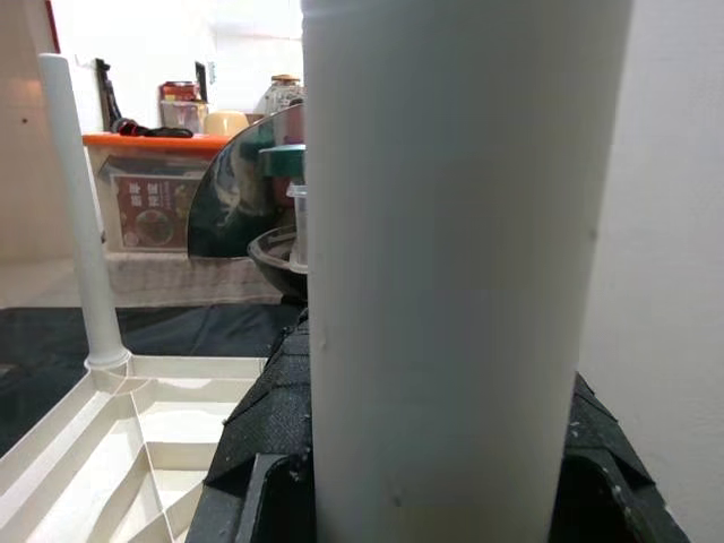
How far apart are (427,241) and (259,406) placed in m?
0.038

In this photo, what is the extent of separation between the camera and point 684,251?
340 millimetres

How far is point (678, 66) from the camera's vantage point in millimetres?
344

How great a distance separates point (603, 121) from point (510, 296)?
23 mm

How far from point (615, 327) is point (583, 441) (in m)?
0.390

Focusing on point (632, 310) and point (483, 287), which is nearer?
point (483, 287)

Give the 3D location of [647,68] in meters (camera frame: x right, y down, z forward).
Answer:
(0.229, -0.160, 0.371)

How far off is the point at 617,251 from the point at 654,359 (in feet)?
0.317

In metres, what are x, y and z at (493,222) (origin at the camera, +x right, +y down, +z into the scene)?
(0.015, -0.005, 0.053)

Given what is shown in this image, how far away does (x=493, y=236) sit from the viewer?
0.054m

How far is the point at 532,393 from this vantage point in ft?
0.204

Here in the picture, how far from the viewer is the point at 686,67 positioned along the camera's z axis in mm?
338

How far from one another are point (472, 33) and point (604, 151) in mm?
21

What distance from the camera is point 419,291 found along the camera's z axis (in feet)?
0.188

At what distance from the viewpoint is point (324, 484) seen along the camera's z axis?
0.202 ft

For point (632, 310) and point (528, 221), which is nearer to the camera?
point (528, 221)

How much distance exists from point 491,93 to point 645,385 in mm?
408

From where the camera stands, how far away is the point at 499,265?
5.5cm

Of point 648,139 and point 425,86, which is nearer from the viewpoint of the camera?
point 425,86

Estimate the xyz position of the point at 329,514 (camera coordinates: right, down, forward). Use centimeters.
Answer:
(-0.4, 3.3, 6.2)

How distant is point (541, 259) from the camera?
0.182ft
